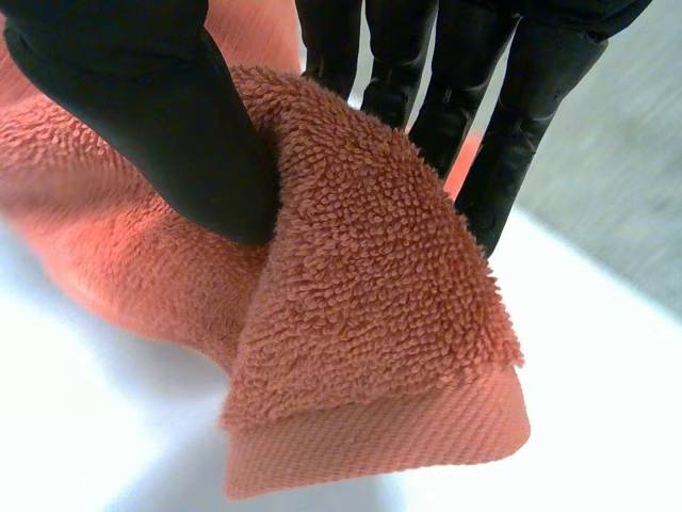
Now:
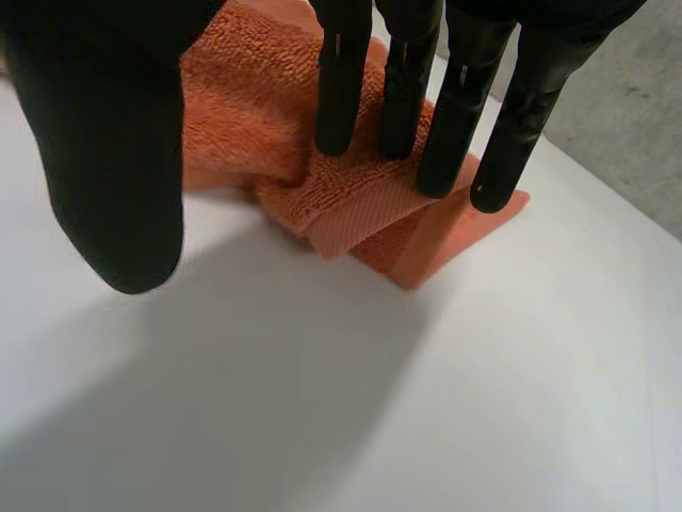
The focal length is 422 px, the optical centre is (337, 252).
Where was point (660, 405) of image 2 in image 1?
out of view
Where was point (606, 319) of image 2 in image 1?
out of view
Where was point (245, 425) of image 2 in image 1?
out of view
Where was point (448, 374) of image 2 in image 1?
out of view
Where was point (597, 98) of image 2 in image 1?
[624, 213]
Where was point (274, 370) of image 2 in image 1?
out of view
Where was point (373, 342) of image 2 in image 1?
out of view
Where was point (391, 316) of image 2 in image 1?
out of view
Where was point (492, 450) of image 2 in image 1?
out of view
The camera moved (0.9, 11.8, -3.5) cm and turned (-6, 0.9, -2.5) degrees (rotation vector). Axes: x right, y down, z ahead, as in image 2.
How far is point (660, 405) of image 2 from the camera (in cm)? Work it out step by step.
Same point in image 1: out of view, so can't triangulate
Depth ≈ 24.2 cm
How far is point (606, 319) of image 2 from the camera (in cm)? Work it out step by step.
Same point in image 1: out of view, so can't triangulate
Depth ≈ 28.0 cm
